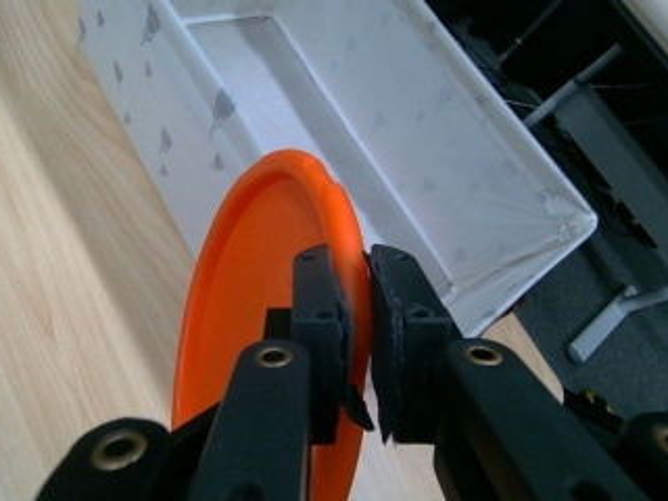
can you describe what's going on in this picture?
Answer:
a black gripper is pinching the rim of an orange plate over a light wood table. behind it there's an open, empty white box with a grey leaf pattern. off to the right you can see a dark carpeted floor and some grey metal furniture legs.
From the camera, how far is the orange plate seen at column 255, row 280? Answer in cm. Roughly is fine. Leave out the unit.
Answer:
21
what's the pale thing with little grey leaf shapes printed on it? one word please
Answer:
box
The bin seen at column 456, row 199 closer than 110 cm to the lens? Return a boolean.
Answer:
true
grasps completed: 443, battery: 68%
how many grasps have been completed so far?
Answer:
443 grasps
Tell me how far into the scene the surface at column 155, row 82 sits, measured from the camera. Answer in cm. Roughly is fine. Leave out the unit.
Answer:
35
